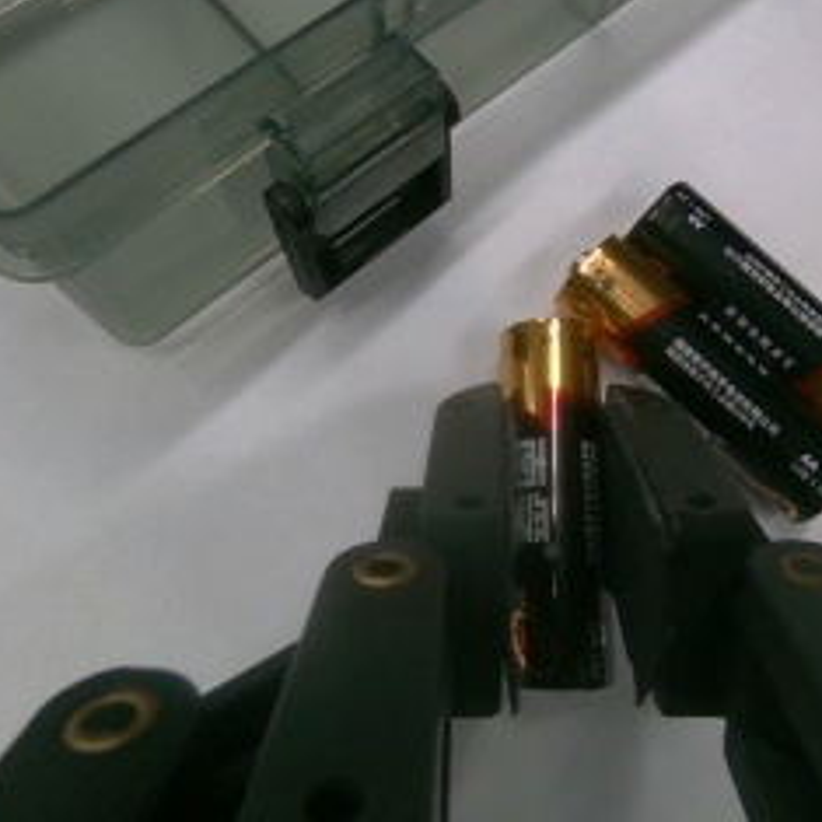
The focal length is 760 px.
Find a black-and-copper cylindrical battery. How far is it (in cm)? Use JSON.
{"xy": [547, 358], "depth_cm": 9.3}
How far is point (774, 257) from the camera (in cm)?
12.9
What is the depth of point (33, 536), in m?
0.104
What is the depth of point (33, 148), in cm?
11.6
